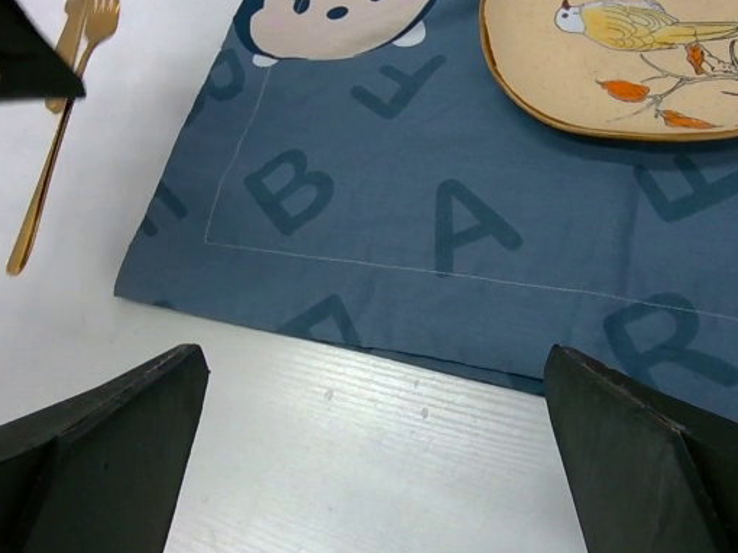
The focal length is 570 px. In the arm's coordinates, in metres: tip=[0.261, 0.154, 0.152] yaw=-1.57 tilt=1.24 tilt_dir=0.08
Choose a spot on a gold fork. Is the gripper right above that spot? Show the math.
Gold fork: pixel (102, 26)
Going straight down, the gripper lands at: (442, 428)
Error right in the picture ≈ -0.260 m
Error up in the picture ≈ 0.321 m
Picture right, in the arm's axes = (cos(yaw), sin(yaw)) = (cos(-1.57), sin(-1.57)) = (0.001, -1.000)
Picture up, in the arm's axes = (-sin(yaw), cos(yaw)) = (1.000, 0.001)
Move = error right × picture right + error up × picture up = -0.260 × (0.001, -1.000) + 0.321 × (1.000, 0.001) = (0.321, 0.260) m
Goal = tip + move = (0.261, 0.154) + (0.321, 0.260) = (0.582, 0.414) m
Length of the move = √(0.321² + 0.260²) = 0.413 m
Lined up (within 0.02 m)? 0.413 ≥ 0.02, so no
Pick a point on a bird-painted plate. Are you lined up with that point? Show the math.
Bird-painted plate: pixel (622, 34)
Going straight down, the gripper lands at: (442, 428)
Error right in the picture ≈ 0.118 m
Error up in the picture ≈ 0.223 m
Picture right, in the arm's axes = (cos(yaw), sin(yaw)) = (cos(-1.57), sin(-1.57)) = (0.001, -1.000)
Picture up, in the arm's axes = (-sin(yaw), cos(yaw)) = (1.000, 0.001)
Move = error right × picture right + error up × picture up = 0.118 × (0.001, -1.000) + 0.223 × (1.000, 0.001) = (0.223, -0.118) m
Goal = tip + move = (0.261, 0.154) + (0.223, -0.118) = (0.484, 0.036) m
Length of the move = √(0.223² + (-0.118)²) = 0.252 m
Lined up (within 0.02 m)? 0.252 ≥ 0.02, so no
